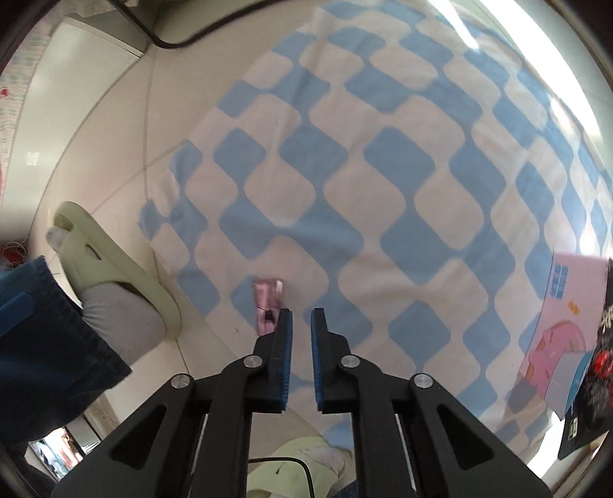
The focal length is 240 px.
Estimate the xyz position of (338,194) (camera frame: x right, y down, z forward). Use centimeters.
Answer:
(3.6, -6.5, 23.3)

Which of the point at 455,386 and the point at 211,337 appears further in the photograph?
the point at 211,337

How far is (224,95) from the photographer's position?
241 millimetres

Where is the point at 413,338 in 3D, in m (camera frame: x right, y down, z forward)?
(0.115, 0.083, 0.220)

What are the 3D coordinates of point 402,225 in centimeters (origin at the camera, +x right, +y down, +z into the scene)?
(9.8, -3.3, 21.8)

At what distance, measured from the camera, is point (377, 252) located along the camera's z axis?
0.230 metres

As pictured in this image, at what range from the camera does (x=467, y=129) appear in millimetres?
180

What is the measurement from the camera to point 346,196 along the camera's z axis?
23.2 centimetres

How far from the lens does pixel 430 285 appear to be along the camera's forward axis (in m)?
0.213

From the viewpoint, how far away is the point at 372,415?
5.1 cm

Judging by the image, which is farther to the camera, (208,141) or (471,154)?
(208,141)

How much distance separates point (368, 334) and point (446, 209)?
15.2 cm

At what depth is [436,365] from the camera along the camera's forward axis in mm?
210

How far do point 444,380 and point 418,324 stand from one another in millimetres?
81

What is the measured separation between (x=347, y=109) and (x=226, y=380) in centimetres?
26.3

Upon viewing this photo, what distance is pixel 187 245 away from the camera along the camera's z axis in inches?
10.70

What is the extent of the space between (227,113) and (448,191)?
0.879 ft

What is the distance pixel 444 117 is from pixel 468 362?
26.9 cm

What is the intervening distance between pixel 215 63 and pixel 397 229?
13.28 inches

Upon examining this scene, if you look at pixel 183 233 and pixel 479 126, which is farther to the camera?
pixel 183 233

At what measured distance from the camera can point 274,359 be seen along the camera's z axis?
0.082 metres
